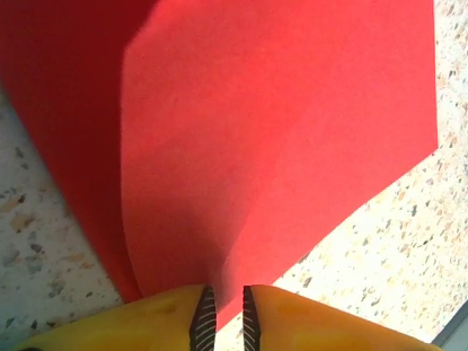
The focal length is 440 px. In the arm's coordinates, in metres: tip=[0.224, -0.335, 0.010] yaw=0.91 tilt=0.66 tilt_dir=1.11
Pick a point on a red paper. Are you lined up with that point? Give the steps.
Red paper: pixel (208, 43)
Spot straight below the gripper: (219, 300)
Error right in the picture ≈ -0.005 m
Error up in the picture ≈ 0.056 m
Picture right, in the arm's axes = (cos(yaw), sin(yaw)) = (cos(0.91), sin(0.91)) = (0.614, 0.790)
Picture up, in the arm's axes = (-sin(yaw), cos(yaw)) = (-0.790, 0.614)
Move = error right · picture right + error up · picture up = -0.005 · (0.614, 0.790) + 0.056 · (-0.790, 0.614) = (-0.047, 0.030) m
Target = tip + move = (0.224, -0.335) + (-0.047, 0.030) = (0.177, -0.305) m
Distance to move = √((-0.047)² + 0.030²) = 0.056 m
Lined up (within 0.02 m)? 0.056 ≥ 0.02, so no
